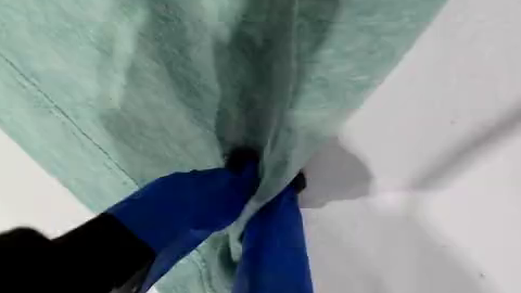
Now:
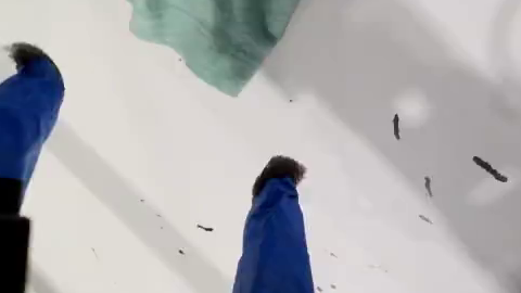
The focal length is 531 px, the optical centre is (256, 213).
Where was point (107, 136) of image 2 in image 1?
out of view
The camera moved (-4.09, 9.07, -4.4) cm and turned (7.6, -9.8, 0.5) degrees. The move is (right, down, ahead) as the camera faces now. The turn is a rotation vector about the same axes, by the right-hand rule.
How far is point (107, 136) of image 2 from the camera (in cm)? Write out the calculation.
In image 1: out of view, so can't triangulate
Depth by eye ≈ 29.9 cm
